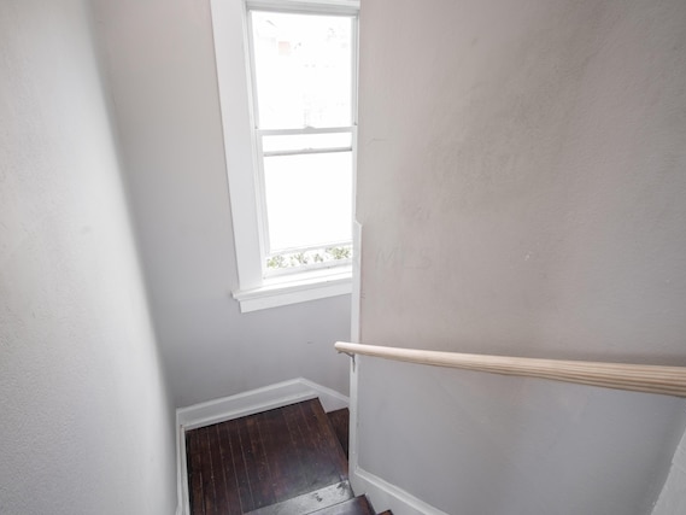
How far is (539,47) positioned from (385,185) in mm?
632

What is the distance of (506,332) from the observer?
841 millimetres

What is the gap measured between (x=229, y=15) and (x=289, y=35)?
35cm

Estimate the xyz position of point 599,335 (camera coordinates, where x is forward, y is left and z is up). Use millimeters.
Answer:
(646, -449, -137)

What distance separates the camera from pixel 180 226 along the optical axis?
79.4 inches

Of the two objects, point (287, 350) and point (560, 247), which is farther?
point (287, 350)

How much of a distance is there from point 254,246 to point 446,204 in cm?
146

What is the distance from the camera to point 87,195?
1.05 meters

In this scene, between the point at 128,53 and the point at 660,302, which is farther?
the point at 128,53

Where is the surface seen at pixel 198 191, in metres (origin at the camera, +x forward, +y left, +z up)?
(1.99, 0.75, 0.34)

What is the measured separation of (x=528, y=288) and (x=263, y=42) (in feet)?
6.08

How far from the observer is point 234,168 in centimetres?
201

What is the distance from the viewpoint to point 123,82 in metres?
1.69

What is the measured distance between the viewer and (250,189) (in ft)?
6.83

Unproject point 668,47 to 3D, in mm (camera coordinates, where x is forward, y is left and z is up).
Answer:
(486, -431, 277)

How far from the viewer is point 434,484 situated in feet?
4.08

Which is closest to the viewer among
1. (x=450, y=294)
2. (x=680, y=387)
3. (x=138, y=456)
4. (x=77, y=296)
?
(x=680, y=387)

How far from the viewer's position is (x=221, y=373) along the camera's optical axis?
2.44 meters

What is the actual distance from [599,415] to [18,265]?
39.8 inches

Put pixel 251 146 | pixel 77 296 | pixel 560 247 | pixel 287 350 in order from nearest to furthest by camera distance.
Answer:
pixel 560 247, pixel 77 296, pixel 251 146, pixel 287 350

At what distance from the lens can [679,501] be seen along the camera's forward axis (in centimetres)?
56

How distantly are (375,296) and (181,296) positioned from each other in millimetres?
1267

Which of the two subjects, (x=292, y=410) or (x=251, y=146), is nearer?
(x=251, y=146)
